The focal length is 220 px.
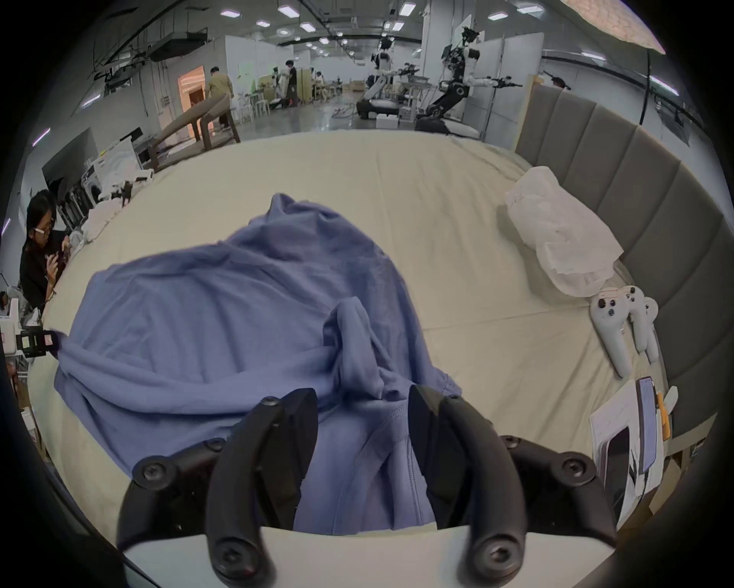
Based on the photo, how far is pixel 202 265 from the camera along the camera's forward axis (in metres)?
0.21

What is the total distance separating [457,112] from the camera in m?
2.71

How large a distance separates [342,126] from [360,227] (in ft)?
11.03

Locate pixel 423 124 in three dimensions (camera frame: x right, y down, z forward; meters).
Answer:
(0.575, -1.729, 1.729)

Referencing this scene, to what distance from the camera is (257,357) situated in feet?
0.54

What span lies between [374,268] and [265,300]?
10.9cm

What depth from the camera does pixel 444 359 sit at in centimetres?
17.6

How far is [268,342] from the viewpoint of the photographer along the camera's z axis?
0.569 feet

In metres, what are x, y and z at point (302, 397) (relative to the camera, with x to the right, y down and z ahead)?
(-0.031, 0.050, 0.095)

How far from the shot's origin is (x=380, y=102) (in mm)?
2571

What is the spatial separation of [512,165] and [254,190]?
725 mm

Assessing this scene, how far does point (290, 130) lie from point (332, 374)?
3917mm

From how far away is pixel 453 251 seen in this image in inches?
9.99

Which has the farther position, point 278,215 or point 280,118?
point 280,118

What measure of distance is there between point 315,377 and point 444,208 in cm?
30.0

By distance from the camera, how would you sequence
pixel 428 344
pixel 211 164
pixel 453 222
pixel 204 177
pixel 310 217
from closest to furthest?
pixel 428 344
pixel 310 217
pixel 453 222
pixel 204 177
pixel 211 164

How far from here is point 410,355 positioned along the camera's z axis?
0.17 meters

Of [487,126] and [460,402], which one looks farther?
[487,126]

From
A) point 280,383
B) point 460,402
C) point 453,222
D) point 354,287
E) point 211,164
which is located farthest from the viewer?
point 211,164

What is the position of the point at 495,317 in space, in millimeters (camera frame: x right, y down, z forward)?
(133, 24, 201)

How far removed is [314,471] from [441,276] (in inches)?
8.57

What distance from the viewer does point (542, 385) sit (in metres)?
0.16

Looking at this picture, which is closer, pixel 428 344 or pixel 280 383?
pixel 280 383
